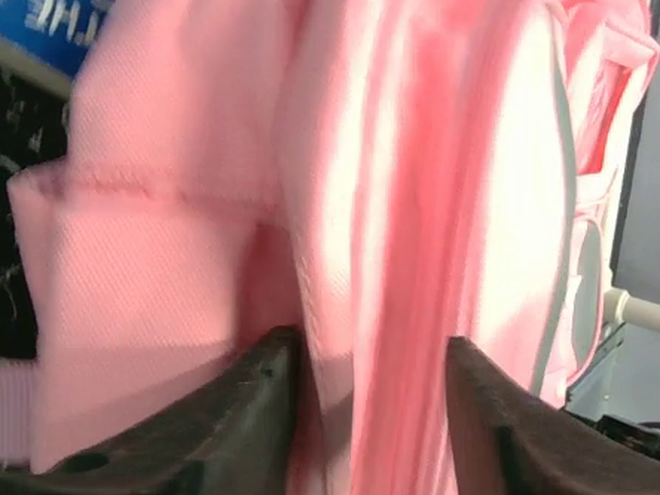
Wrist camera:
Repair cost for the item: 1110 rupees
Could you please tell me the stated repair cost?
1110 rupees

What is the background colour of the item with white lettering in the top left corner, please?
Blue

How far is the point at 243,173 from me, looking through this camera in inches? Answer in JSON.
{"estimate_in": 5.2}

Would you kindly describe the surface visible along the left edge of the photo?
Black with a pale pattern

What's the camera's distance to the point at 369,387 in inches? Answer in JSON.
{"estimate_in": 5.6}

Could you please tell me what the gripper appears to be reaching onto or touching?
Folded pink fabric

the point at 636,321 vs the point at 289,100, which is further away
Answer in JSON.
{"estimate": "point at 636,321"}

